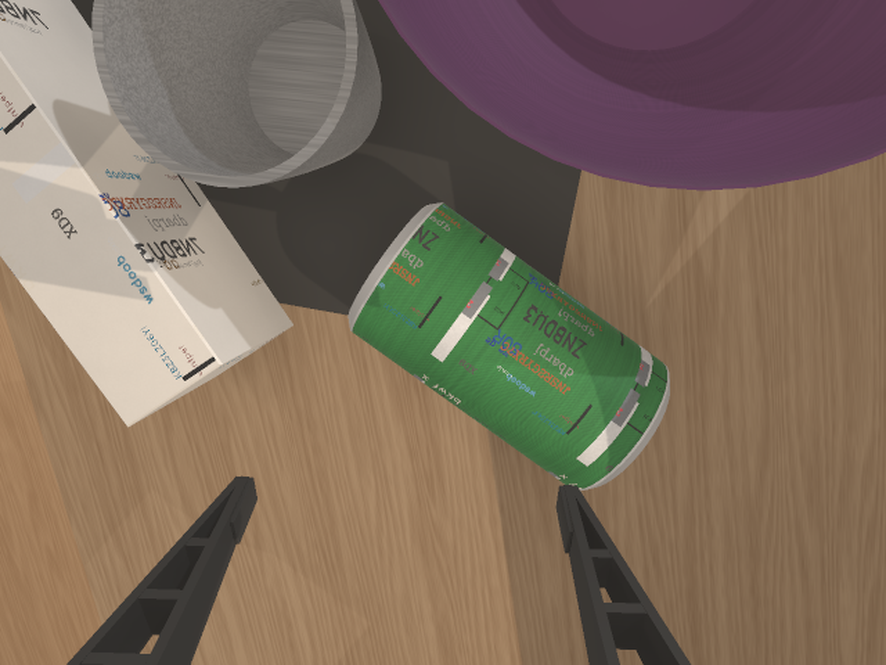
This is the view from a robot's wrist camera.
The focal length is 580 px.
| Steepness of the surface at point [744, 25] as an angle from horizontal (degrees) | 41 |
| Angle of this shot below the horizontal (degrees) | 75 |
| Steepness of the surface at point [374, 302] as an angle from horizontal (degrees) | 16 |
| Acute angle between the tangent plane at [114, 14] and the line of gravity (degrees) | 5 |
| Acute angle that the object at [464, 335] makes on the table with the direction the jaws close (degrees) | 34 |
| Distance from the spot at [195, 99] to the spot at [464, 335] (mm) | 144 |
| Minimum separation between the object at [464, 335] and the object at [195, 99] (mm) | 37 |
